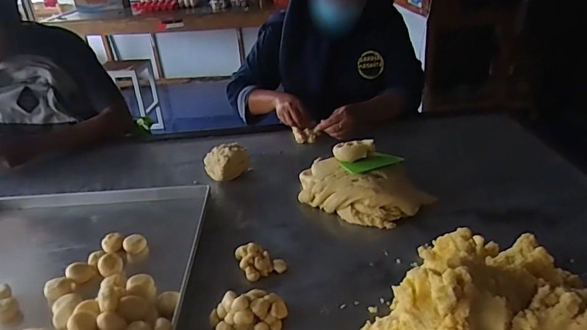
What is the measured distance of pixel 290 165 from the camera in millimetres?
1066

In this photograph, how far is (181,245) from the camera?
2.718 ft

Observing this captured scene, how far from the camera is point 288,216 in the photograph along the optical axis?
2.855 ft

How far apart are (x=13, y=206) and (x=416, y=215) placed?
0.846 meters

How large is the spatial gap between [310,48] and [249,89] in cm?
21.9

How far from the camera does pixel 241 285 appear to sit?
0.716 m

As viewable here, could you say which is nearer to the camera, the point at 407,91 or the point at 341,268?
the point at 341,268

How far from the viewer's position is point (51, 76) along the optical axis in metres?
1.235

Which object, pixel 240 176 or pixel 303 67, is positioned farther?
pixel 303 67

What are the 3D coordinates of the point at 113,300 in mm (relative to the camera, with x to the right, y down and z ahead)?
(-254, 192, 624)

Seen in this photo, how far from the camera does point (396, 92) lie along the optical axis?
52.60 inches

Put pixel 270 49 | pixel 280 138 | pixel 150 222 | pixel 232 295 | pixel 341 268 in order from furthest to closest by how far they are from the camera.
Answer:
pixel 270 49 → pixel 280 138 → pixel 150 222 → pixel 341 268 → pixel 232 295

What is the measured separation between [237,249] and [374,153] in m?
0.360

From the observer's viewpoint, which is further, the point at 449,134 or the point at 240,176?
the point at 449,134

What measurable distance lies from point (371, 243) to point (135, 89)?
92.07 inches

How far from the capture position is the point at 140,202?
0.940 m

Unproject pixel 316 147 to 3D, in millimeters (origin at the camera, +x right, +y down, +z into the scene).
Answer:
(59, -45, 1139)

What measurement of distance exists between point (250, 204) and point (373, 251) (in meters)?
0.288

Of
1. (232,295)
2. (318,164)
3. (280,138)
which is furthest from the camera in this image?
(280,138)

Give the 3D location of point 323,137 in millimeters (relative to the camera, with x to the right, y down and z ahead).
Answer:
(79, -72, 1171)

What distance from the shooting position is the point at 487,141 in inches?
43.07

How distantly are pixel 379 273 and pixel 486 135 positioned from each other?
56.7 cm

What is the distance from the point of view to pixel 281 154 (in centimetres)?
113.5
